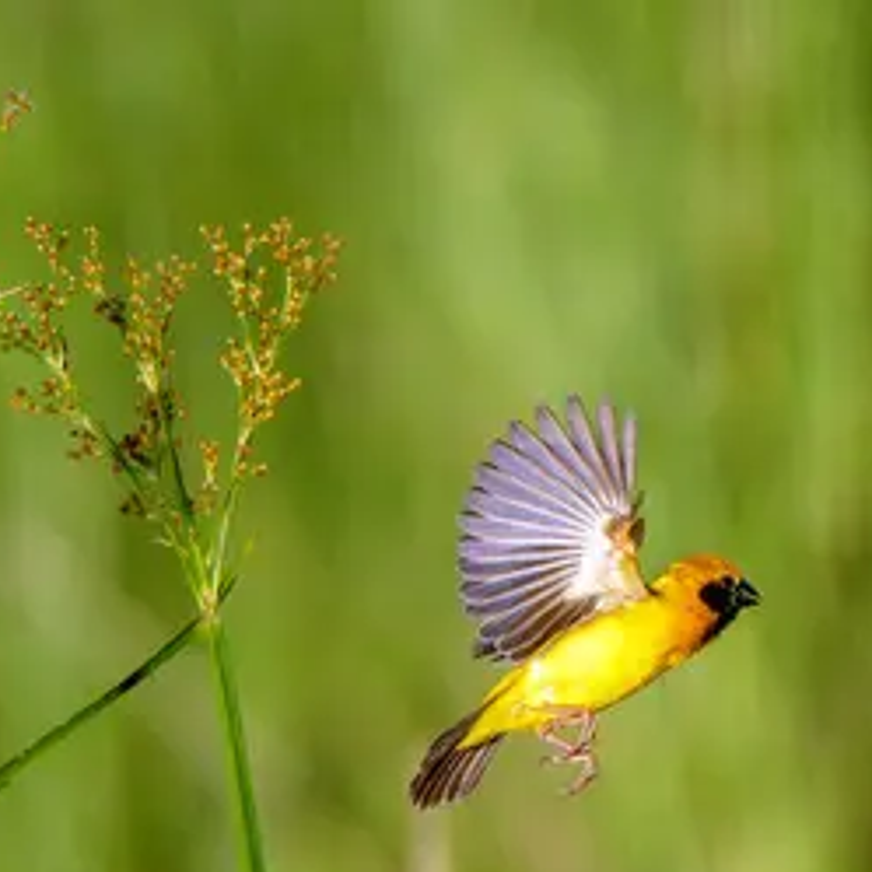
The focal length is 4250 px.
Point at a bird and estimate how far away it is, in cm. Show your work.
Location: (569, 597)
Edge pixels: (471, 793), (614, 411)
Span in the image = sqrt((614 - 471)^2 + (793 - 411)^2) = 408 px
Real span ≈ 15.5 cm
Depth = focal length * real span / span in the image = 4250 * 15.5 / 408 = 161.5 cm
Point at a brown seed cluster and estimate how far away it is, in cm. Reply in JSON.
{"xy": [152, 355], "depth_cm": 144.8}
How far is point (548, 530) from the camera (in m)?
1.617
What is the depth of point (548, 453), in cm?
162.1
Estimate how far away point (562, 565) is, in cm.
161.2
